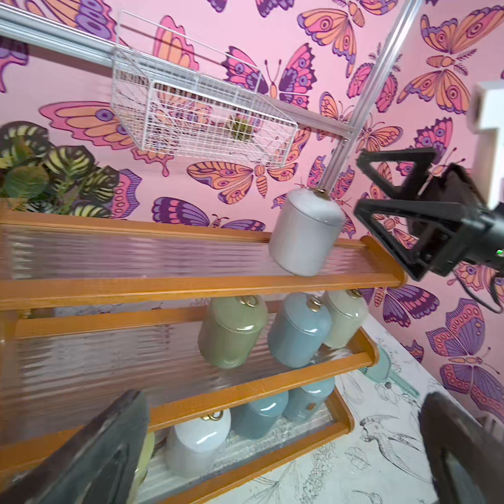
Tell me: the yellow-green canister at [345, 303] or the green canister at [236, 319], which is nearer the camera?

green canister

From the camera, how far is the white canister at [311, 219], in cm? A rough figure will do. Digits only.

30

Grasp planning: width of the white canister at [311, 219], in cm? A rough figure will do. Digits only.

7

